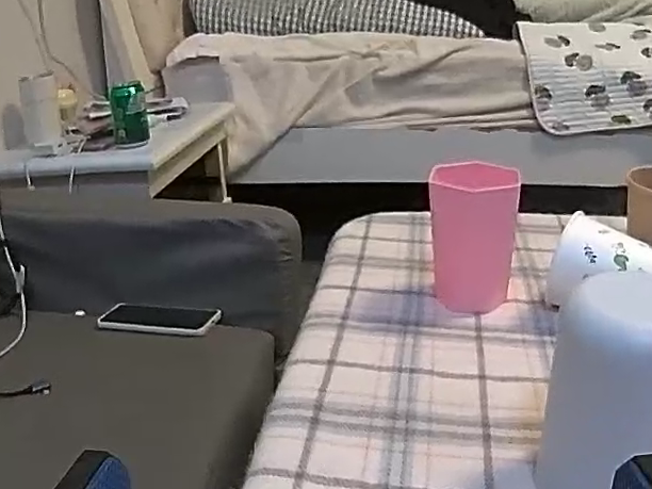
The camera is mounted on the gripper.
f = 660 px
- Which should a helper touch first if told to work through the objects from left to right in this photo, the phone or the light grey cup near x=623, y=394?
= the phone
- When the pink cup near x=474, y=234 and the phone are slid together sideways, which edge of the phone makes contact, right or left?
= right
- Compared with the phone, does the light grey cup near x=623, y=394 need the focus ring turned more toward infinity?
= no
- If this photo were rotated 90 degrees clockwise, would the pink cup near x=474, y=234 be above or below the light grey cup near x=623, y=394?
= above
- Counting pixel rows from the top of the image, which of the pink cup near x=474, y=234 or the light grey cup near x=623, y=394 has the lower row index?
= the pink cup
